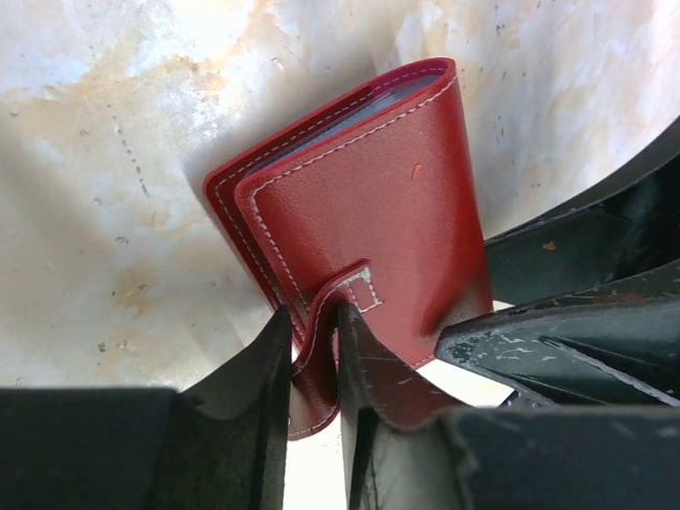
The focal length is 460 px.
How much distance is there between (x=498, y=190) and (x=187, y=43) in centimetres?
15.1

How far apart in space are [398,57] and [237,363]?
0.112m

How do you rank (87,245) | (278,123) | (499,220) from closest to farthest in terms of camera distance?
(87,245)
(278,123)
(499,220)

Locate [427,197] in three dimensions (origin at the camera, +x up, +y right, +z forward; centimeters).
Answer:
(1.7, 2.6, 14.0)

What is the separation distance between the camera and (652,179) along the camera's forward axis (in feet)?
0.544

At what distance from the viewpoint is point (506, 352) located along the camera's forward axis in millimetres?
158

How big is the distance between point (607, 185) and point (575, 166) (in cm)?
7.5

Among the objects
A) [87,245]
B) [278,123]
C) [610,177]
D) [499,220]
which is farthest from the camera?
[499,220]

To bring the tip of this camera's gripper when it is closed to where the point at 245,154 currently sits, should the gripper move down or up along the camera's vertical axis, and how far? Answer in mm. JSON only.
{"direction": "up", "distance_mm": 47}

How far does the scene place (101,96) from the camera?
103mm

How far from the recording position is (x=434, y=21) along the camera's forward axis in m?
0.155

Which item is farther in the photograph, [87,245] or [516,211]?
[516,211]

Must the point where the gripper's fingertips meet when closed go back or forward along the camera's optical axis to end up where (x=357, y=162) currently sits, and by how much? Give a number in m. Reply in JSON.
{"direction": "back", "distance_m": 0.023}

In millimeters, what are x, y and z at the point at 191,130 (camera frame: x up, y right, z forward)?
(33, -39, 119)

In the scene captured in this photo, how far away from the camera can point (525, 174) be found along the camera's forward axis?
22.1 cm

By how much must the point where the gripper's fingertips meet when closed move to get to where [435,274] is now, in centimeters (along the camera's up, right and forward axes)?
(1.3, 3.9, 0.6)

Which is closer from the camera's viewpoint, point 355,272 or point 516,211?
point 355,272

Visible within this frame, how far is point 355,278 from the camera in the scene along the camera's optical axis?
0.142 meters

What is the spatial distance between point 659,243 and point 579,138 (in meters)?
0.082

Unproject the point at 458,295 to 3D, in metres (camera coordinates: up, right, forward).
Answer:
(-0.015, 0.042, 0.166)

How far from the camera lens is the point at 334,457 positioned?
20.9 cm

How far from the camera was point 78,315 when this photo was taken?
117 mm

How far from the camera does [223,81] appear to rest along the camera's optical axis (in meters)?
0.119

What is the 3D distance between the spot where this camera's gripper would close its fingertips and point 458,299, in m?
0.053

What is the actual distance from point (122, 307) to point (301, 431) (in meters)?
0.067

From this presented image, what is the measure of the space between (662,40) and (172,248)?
28.0 centimetres

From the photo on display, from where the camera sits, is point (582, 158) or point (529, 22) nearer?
point (529, 22)
